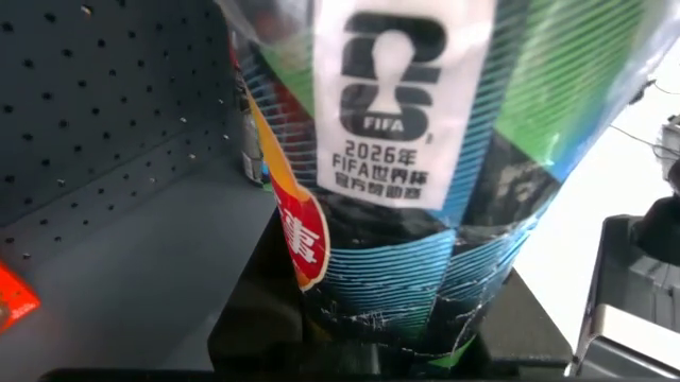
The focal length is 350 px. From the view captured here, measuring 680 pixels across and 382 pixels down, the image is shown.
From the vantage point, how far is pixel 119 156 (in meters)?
0.32

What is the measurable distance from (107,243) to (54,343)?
0.09m

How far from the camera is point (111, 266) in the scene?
30.8 cm

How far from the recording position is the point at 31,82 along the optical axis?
238 millimetres

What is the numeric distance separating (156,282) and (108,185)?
104 mm

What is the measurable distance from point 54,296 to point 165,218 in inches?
4.27

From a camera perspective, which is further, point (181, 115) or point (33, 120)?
point (181, 115)

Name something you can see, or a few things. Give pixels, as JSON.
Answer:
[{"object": "can", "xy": [425, 159]}]

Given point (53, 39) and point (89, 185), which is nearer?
point (53, 39)

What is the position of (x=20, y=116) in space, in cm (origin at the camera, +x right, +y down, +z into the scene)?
(-22.4, -5.5, 24.3)

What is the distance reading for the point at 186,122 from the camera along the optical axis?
1.209 ft

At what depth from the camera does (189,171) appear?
1.321 ft

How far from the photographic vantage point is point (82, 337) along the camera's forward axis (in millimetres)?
262

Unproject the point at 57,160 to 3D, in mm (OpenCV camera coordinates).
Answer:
(-227, -27, 278)

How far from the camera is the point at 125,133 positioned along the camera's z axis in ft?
1.04

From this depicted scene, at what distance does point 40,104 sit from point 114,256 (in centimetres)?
13.8

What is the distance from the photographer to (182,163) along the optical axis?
38.9 cm

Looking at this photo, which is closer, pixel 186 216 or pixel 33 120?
pixel 33 120
